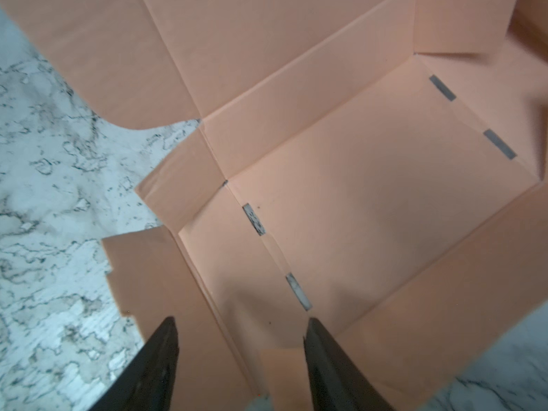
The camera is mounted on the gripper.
Is the gripper currently to the right of the box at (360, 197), so that it must move left?

Nope.

How far ahead along the tool axis is the box from the TCP? Use inches. Just the number.

2.6

The box - up or down from the gripper's centerline in the wrist image?

up

